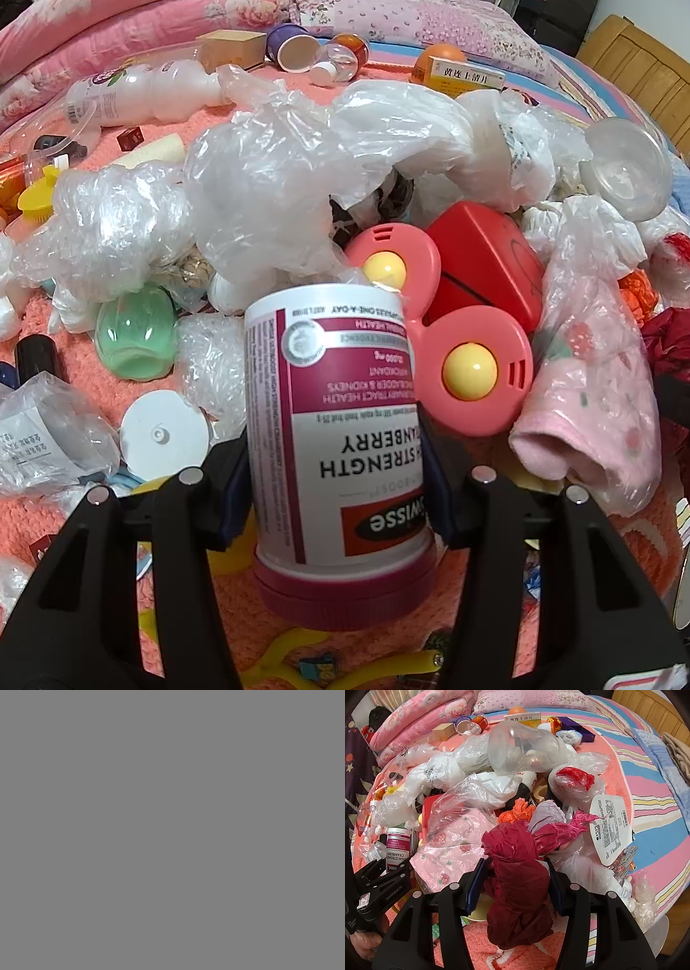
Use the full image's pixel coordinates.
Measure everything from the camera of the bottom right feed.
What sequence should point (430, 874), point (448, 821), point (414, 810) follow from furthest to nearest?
point (414, 810) → point (448, 821) → point (430, 874)

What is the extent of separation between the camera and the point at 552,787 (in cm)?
16.0

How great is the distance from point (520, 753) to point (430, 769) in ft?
0.39

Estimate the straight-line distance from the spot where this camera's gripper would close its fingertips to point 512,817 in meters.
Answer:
0.05

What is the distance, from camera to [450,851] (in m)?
0.13

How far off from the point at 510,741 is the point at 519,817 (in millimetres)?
80

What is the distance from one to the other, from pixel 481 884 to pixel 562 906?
6.2cm

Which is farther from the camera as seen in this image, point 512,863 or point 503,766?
point 503,766

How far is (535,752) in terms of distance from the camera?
0.426 ft

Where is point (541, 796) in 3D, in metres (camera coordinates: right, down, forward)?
(0.041, -0.050, 0.200)

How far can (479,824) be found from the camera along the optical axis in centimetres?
14.3

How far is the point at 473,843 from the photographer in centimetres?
13.3

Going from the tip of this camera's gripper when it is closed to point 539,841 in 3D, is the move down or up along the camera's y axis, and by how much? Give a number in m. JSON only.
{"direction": "up", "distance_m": 0.027}

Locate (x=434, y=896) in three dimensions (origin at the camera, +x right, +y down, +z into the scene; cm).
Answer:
(-5.4, 4.5, 6.8)

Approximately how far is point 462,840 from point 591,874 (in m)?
0.13

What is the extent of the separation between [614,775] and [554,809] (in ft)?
0.91

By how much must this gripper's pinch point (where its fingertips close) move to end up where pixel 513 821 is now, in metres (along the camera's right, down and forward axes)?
(-0.003, -0.043, 0.003)

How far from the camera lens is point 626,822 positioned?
0.473 feet

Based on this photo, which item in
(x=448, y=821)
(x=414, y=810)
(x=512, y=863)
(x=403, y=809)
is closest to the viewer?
(x=512, y=863)

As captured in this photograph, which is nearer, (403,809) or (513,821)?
(513,821)

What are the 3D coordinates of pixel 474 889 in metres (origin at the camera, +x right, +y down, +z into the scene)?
(-0.027, 0.040, 0.079)

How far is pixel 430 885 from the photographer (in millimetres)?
106

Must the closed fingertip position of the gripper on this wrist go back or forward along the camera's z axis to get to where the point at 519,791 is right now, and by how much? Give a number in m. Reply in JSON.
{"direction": "forward", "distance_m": 0.037}

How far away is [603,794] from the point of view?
0.12 metres

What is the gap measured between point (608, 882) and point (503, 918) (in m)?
0.09

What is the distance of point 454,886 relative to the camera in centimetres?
7.3

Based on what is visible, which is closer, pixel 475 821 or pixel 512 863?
pixel 512 863
